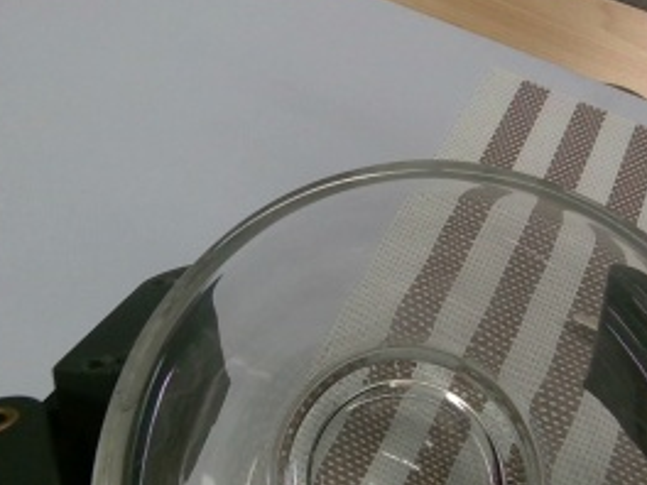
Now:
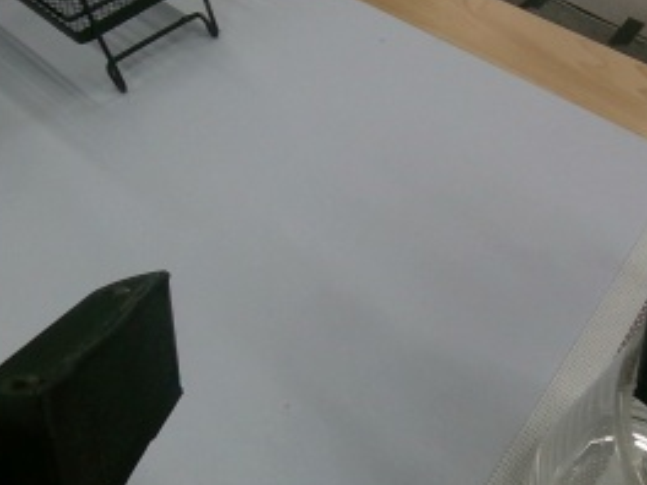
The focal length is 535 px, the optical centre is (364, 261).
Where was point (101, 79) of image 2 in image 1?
out of view
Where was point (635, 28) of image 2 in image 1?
out of view
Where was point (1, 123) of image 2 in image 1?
out of view
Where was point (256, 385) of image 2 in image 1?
out of view
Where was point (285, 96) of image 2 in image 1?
[3, 19]
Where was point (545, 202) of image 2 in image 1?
[331, 111]
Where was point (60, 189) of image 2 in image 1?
out of view
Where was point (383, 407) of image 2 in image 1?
hidden
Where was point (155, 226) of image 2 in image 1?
out of view
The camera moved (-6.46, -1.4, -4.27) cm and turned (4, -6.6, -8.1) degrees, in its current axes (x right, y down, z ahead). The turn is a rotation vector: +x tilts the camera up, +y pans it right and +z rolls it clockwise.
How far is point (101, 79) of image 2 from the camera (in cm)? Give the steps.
In image 1: out of view, so can't triangulate
Estimated depth ~ 28.2 cm
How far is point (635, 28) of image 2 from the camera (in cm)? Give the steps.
In image 1: out of view, so can't triangulate
Estimated depth ~ 133.3 cm
